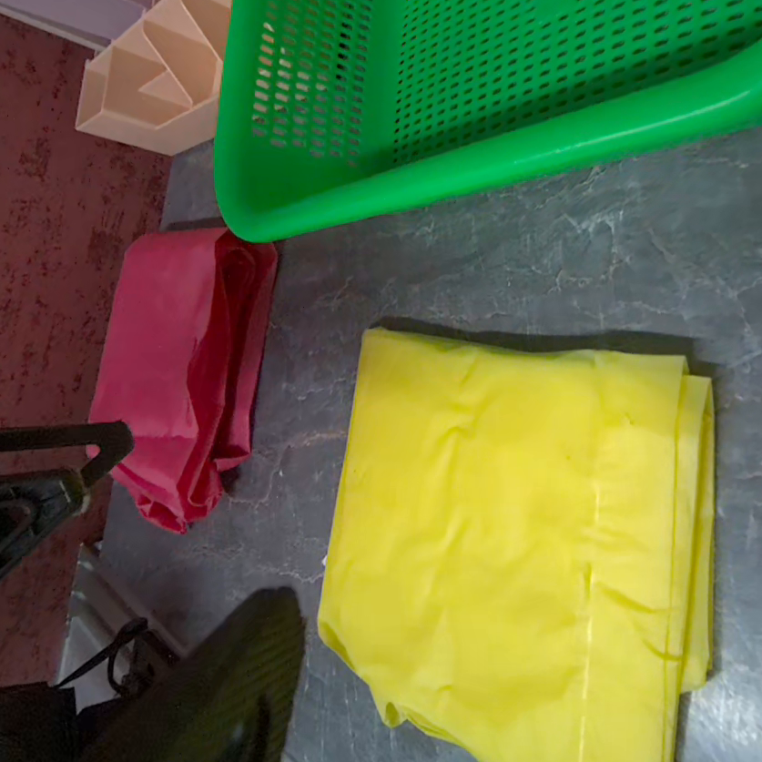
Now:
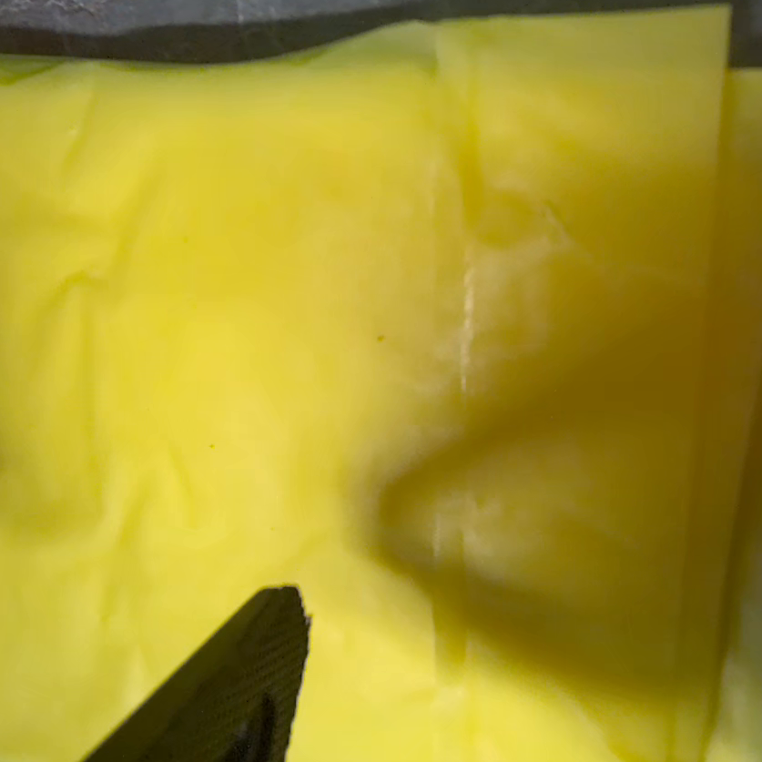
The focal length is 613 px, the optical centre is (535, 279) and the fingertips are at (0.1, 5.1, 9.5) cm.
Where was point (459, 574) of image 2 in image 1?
[590, 564]
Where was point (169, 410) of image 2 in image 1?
[483, 486]
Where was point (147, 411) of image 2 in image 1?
[473, 486]
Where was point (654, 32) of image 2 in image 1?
[662, 362]
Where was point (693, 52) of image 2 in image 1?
[673, 370]
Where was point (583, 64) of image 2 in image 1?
[640, 370]
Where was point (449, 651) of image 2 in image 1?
[584, 600]
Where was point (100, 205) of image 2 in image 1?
[470, 401]
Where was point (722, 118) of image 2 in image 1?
[680, 394]
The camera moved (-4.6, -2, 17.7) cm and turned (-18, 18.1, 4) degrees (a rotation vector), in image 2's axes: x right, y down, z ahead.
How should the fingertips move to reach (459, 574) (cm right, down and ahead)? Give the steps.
In image 1: (590, 564)
Lens distortion: small, but non-square pixels can throw off triangulation
Depth by eye ≈ 10.9 cm
Right of the camera ≈ -1.3 cm
Down from the camera ≈ 4.9 cm
Offset = (right, down, depth) − fingertips = (-1.3, 4.9, 10.9) − (0.1, 5.1, 9.5) = (-1.4, -0.2, 1.4) cm
Is that point where the fingertips would close? maybe
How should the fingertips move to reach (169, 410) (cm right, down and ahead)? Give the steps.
In image 1: (483, 486)
Lens distortion: small
Without the rotation = (483, 486) rotated by (18, -18.1, -4) degrees = (292, 302)
Disparity in x = 292 − 169 = 123 px
Pixels from centre = 292 − 535 = -243 px
Depth = (focal length × move right − pixels from centre × move ahead) ÷ disparity = (613 × (-4.6) − (-243) × 17.7) ÷ 123 = (-2819.8 − (-4301.1)) ÷ 123 = 1481.3 ÷ 123 = 12.0 cm
Right of the camera ≈ -7.2 cm
Down from the camera ≈ 2.4 cm
Offset = (right, down, depth) − fingertips = (-7.2, 2.4, 12.0) − (0.1, 5.1, 9.5) = (-7.3, -2.7, 2.5) cm
Is that point where the fingertips would close? no
